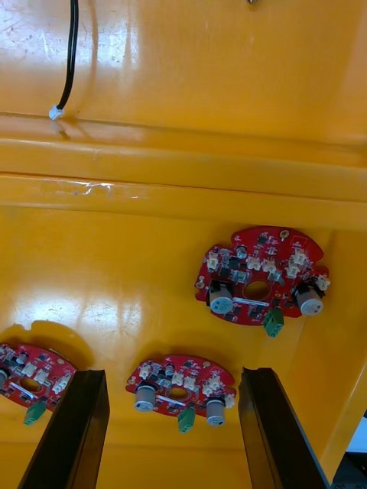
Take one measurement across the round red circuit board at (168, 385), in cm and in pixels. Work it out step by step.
Physical size ≈ 9.2 cm
Opposite edges: (126, 385), (232, 385)
Size in pixels = 232 - 126 = 106 px
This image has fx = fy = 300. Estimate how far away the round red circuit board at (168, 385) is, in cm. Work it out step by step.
Depth = focal length · physical size / size in pixels = 300 · 9.2 / 106 = 26.0 cm
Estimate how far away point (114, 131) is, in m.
0.160
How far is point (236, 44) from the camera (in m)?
0.166
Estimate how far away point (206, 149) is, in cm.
13.6
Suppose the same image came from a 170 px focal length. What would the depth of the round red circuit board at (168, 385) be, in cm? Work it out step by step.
Depth = focal length · physical size / size in pixels = 170 · 9.2 / 106 = 14.8 cm
